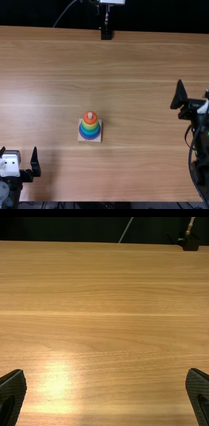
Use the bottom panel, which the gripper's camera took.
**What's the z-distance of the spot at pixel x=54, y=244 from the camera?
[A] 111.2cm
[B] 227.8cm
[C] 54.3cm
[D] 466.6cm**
[C] 54.3cm

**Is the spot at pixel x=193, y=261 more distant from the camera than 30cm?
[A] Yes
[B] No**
[A] Yes

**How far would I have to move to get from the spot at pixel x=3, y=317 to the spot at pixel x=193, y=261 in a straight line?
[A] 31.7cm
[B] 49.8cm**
[B] 49.8cm

